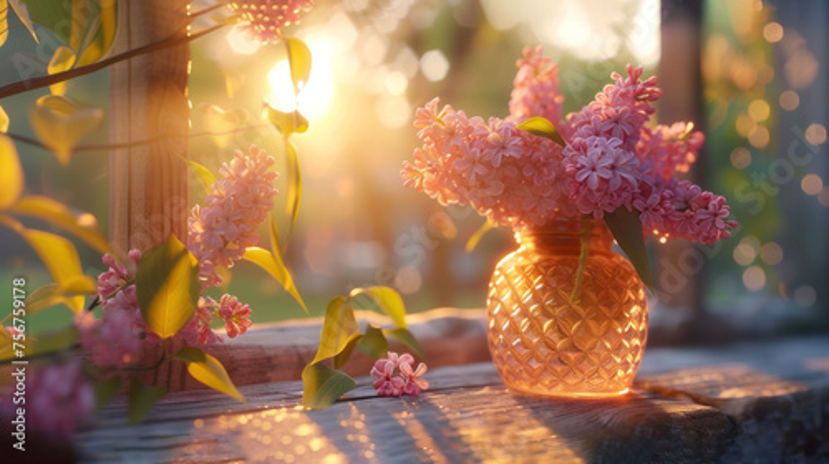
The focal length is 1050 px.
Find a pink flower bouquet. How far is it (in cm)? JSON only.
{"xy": [567, 159], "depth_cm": 82.4}
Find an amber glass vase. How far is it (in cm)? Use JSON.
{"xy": [566, 314], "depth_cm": 86.8}
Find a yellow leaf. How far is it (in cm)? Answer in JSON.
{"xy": [168, 287], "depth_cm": 75.1}
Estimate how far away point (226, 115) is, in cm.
89.3
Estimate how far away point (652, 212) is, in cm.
82.9
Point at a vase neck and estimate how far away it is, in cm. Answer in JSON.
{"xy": [566, 236], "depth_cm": 89.6}
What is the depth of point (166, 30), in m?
0.85
